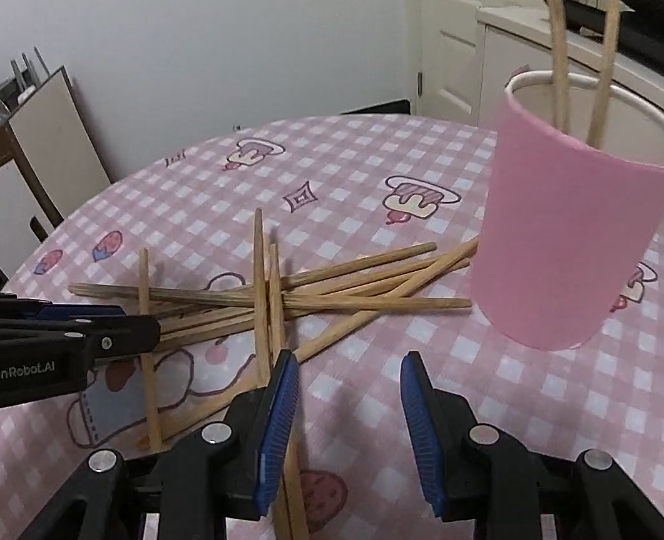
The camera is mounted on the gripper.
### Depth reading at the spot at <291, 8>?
1214 mm

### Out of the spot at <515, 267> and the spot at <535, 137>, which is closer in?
The spot at <535, 137>

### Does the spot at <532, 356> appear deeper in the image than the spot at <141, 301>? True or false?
False

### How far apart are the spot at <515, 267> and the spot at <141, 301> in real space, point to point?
194 mm

